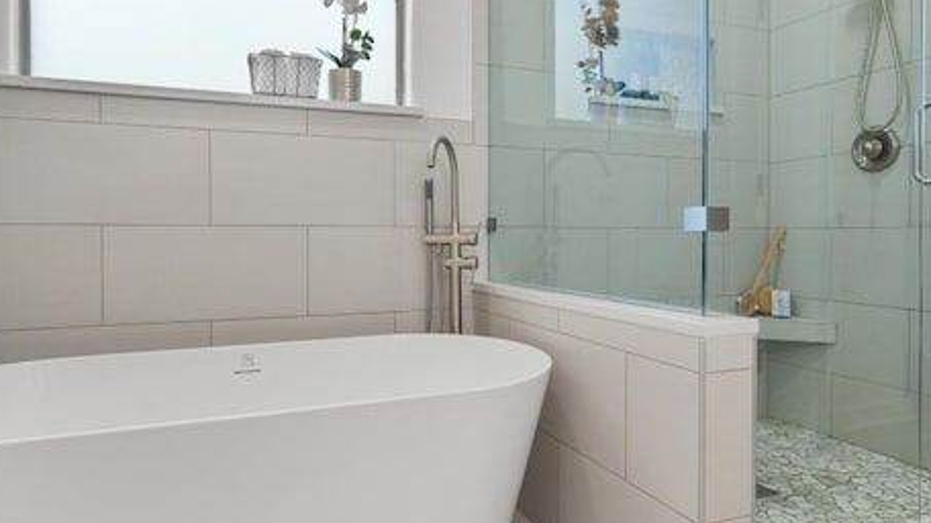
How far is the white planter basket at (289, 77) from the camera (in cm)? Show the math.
Endpoints: (248, 71), (321, 76)
Actual size ≈ 23.0 cm
Apparent size = sqrt((321 - 248)^2 + (76 - 71)^2) = 73 px
Focal length ≈ 620 px
Distance from the camera = focal length * actual size / apparent size = 620 * 23.0 / 73 = 195.3 cm
